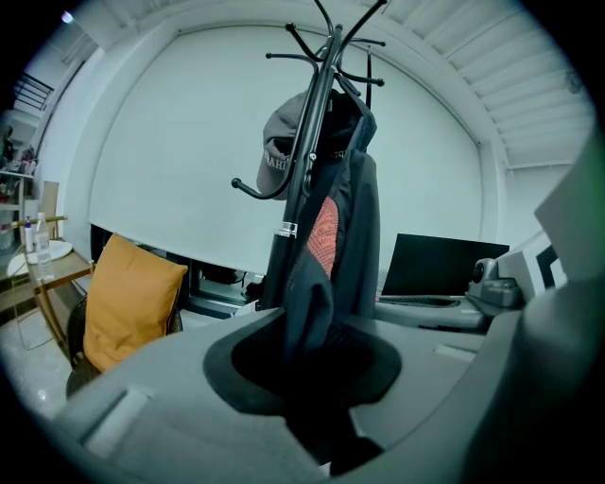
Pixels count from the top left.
### how far apart the coat rack at pixel (x=307, y=142) and the grey cap at pixel (x=274, y=163)
(in meters) Roughly is fine. Digits only.
0.09

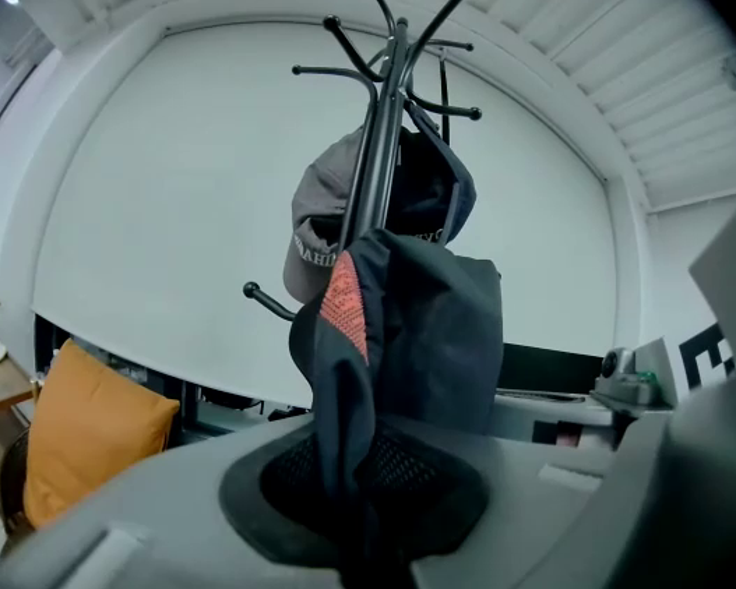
### how far apart the grey cap at pixel (x=313, y=228) and the dark garment at pixel (x=436, y=332)
(in meters) Roughly is fine. Digits only.
0.20

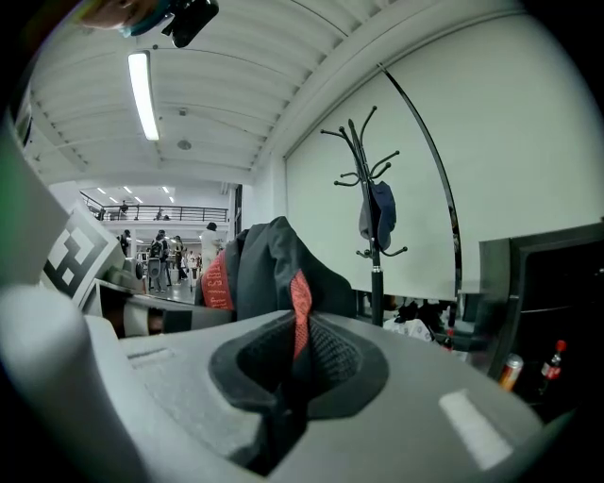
### how far apart the jacket at pixel (x=265, y=269) and pixel (x=355, y=206)
(in meters) Roughly is fine. Digits only.
1.09

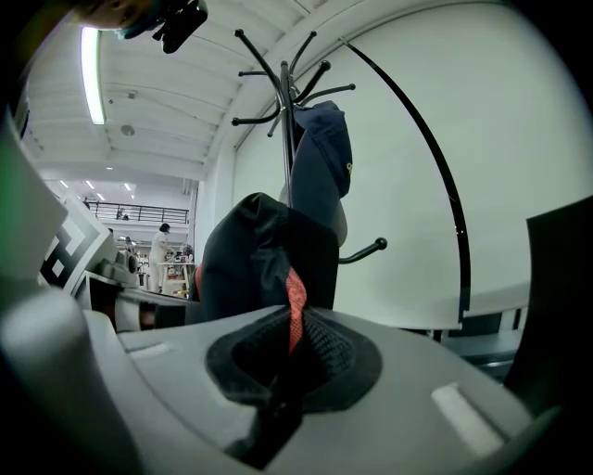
### how far apart the navy cap at pixel (x=325, y=148) and pixel (x=294, y=316)
(in meters) Roughly is fine. Digits only.
0.18

